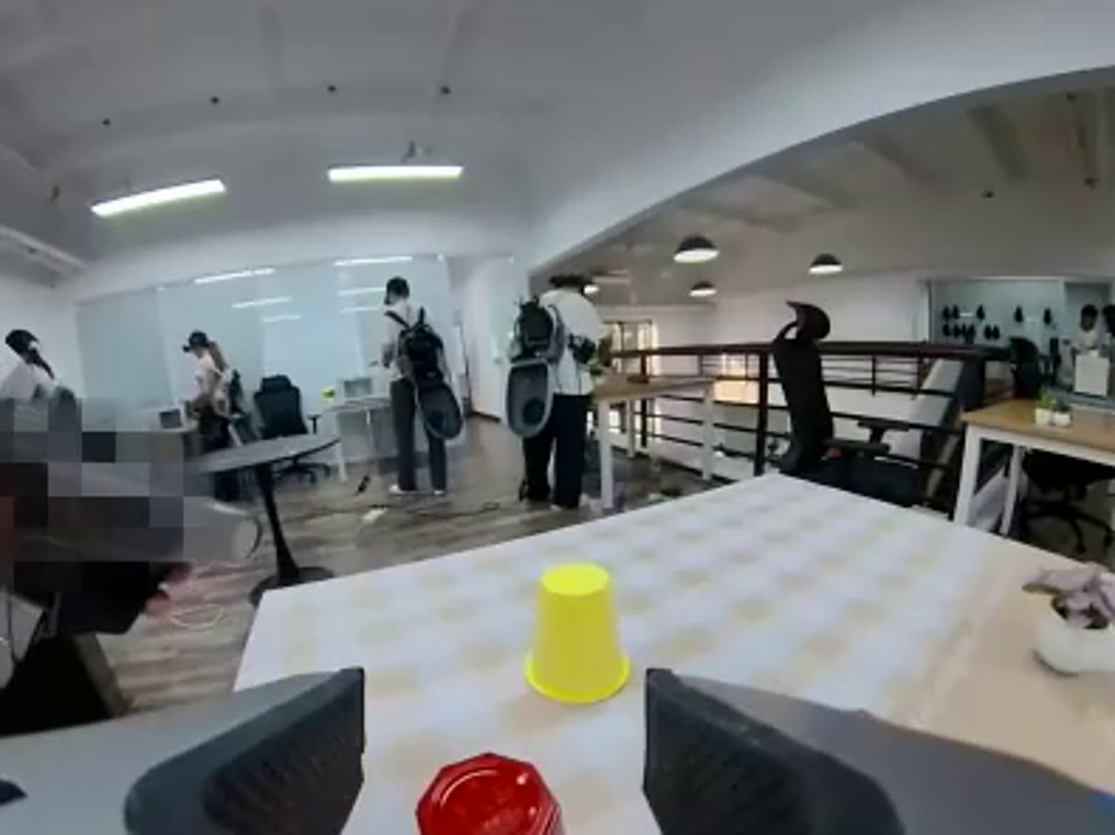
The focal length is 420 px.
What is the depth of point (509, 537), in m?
2.370
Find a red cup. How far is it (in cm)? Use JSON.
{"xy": [475, 811], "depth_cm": 12.3}
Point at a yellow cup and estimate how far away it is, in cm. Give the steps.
Location: (574, 664)
Endpoints: (537, 634), (616, 634)
Span in pixels = 616 - 537 = 79 px
Real span ~ 5.1 cm
Depth = focal length * real span / span in pixels = 420 * 5.1 / 79 = 27.1 cm
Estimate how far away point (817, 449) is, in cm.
158.1
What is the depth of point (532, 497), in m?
2.934
